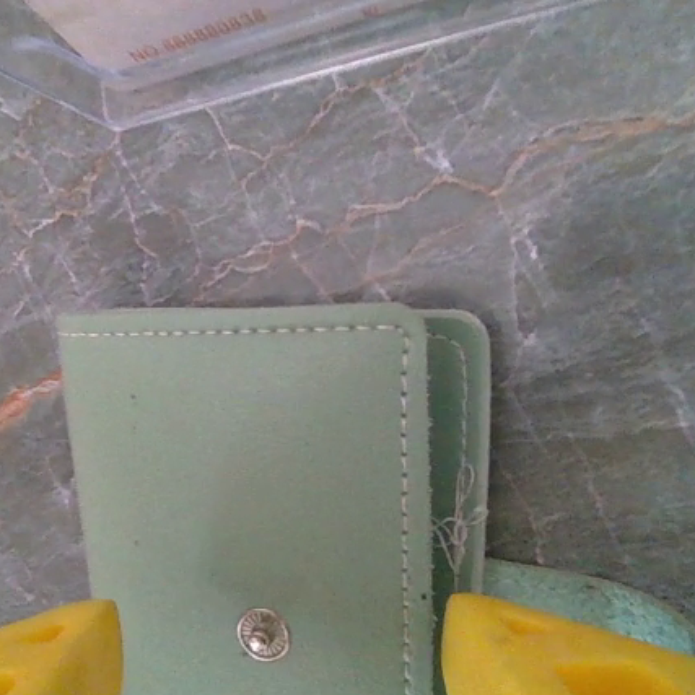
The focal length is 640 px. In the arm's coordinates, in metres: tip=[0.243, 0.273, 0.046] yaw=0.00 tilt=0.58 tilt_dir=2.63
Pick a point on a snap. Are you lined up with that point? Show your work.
Snap: pixel (264, 635)
Where the gripper would land: (314, 590)
Gap right in the image ≈ -0.009 m
Gap up in the image ≈ -0.010 m
Image right, in the arm's axes = (cos(yaw), sin(yaw)) = (cos(0.00), sin(0.00)) = (1.000, 0.000)
Image up, in the arm's axes = (-sin(yaw), cos(yaw)) = (0.000, 1.000)
Move = gap right × image right + gap up × image up = -0.009 × (1.000, 0.000) + (-0.010) × (0.000, 1.000) = (-0.009, -0.010) m
Target = tip + move = (0.243, 0.273) + (-0.009, -0.010) = (0.234, 0.263) m
Length of the move = √((-0.009)² + (-0.010)²) = 0.013 m
Lined up (within 0.02 m)? 0.013 < 0.02, so yes
